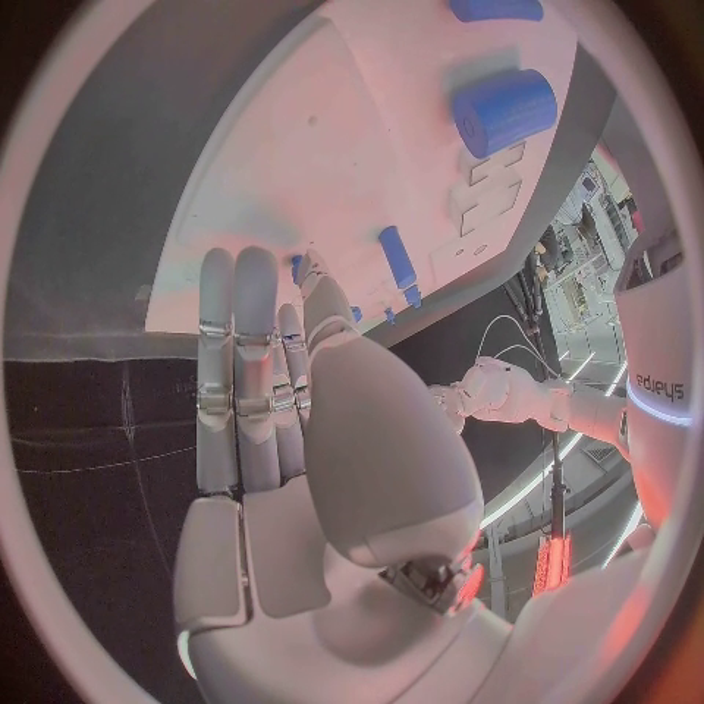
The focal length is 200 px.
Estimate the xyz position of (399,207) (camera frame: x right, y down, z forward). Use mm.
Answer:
(44, -92, 139)

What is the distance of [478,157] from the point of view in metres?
0.08

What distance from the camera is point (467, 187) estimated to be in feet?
0.39

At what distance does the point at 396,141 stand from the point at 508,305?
810mm

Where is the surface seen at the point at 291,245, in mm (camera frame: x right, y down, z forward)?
(-40, -63, 136)

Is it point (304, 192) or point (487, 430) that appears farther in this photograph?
point (487, 430)

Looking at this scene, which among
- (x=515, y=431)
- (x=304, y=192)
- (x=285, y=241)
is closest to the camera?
(x=304, y=192)

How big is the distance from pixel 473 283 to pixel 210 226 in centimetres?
53.9

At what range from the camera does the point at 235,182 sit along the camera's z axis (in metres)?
0.08

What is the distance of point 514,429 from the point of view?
833 mm

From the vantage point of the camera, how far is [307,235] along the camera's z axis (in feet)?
0.44

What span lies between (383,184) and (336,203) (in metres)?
0.03

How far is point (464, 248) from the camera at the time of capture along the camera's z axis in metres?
0.23

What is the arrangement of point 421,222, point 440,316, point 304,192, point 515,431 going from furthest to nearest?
point 515,431 > point 440,316 > point 421,222 > point 304,192

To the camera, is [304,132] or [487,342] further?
[487,342]

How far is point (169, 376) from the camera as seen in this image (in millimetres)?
557

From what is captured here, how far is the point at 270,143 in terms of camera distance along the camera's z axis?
7.0 cm

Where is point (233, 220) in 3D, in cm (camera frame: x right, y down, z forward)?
(-6.6, -6.2, 9.8)

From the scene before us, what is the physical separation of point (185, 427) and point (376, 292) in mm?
742

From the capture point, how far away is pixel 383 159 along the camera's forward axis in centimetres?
9.8

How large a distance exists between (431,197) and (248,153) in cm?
13.9

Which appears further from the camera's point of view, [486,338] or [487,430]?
[487,430]

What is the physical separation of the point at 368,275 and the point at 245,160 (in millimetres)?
167
